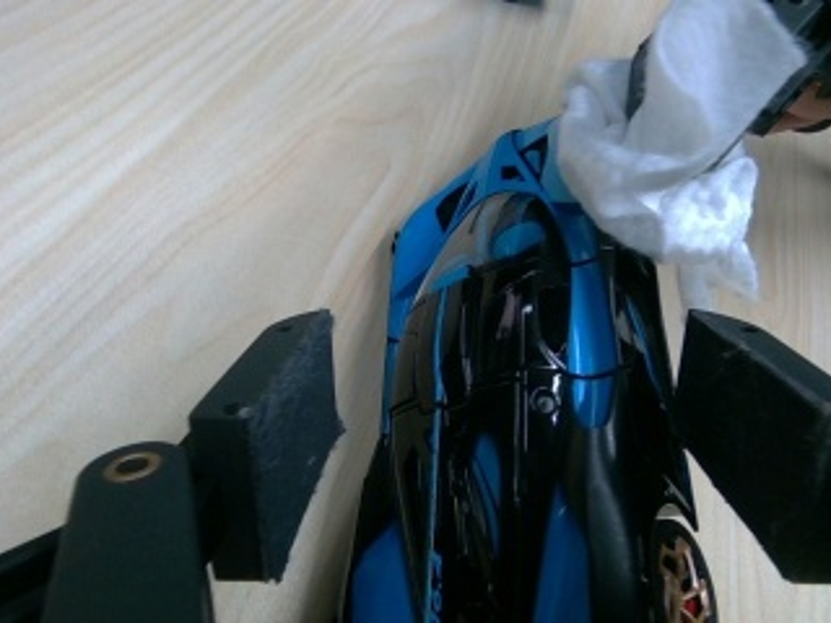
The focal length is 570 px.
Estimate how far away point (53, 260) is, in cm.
13.9
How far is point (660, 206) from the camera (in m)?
0.111
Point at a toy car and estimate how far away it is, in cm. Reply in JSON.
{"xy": [528, 510], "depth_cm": 8.3}
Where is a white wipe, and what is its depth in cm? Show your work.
Location: (668, 203)
Endpoints: (559, 120), (753, 159)
Size in pixels = √((753 − 559)² + (159 − 120)²) = 198 px
True size ≈ 4.2 cm
Depth = focal length × true size / size in pixels = 570 × 4.2 / 198 = 12.1 cm
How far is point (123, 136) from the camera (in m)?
0.164
